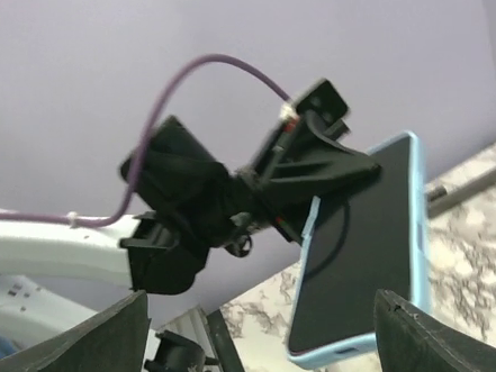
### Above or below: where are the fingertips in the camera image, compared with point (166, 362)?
Above

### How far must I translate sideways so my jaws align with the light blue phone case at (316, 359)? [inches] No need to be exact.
Right: 1 inch

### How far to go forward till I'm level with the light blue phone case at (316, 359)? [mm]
Approximately 6 millimeters

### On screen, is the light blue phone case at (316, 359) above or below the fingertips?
Below

